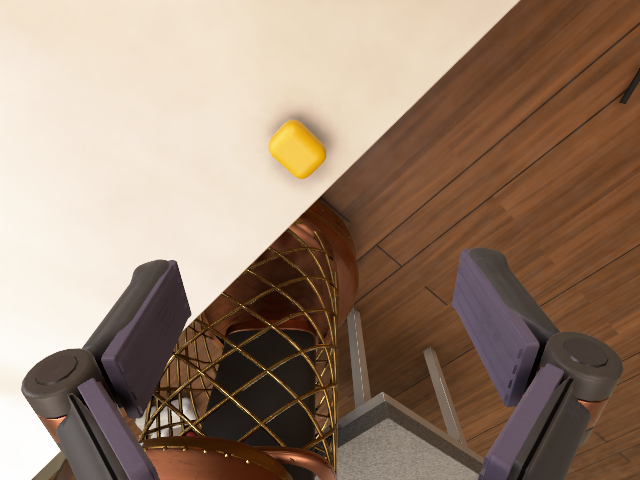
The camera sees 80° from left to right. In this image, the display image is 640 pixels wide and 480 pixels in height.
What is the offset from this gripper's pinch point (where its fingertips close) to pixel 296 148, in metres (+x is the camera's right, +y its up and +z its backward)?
(-0.019, 0.089, -0.171)

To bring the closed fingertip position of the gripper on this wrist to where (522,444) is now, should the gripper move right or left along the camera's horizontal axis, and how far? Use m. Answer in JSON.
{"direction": "right", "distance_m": 0.038}

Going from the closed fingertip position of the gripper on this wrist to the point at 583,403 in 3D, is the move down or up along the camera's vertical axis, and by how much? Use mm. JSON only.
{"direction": "down", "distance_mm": 22}

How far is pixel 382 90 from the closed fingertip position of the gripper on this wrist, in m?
0.225

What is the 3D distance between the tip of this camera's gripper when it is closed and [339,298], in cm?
102.2

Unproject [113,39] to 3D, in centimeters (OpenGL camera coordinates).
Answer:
(-15.7, 15.3, -28.9)

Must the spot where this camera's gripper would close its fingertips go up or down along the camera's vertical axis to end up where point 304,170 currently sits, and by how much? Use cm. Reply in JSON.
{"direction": "up", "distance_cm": 7.3}

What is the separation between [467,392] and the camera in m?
1.679

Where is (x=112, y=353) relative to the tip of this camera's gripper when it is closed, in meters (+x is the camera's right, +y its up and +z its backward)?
(-0.051, -0.013, 0.042)

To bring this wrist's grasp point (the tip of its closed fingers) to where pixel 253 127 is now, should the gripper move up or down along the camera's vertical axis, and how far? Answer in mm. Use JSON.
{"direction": "up", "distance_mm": 111}

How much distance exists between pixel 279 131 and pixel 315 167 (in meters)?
0.041

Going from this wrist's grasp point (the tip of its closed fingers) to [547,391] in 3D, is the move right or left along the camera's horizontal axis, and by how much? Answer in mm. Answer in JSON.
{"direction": "right", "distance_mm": 48}

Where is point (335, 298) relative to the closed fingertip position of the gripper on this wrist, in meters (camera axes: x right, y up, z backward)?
(0.041, -0.141, -0.875)

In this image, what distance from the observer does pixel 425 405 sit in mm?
1726

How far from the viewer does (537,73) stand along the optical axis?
100.4cm

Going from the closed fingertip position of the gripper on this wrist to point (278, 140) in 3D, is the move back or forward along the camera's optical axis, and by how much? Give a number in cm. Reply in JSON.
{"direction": "forward", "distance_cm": 16.9}

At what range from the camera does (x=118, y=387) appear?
0.098 metres

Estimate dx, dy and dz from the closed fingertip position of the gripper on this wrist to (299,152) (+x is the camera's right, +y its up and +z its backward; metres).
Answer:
(-0.017, 0.086, -0.172)

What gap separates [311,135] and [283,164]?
0.109 ft

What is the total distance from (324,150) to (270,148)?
0.146 feet
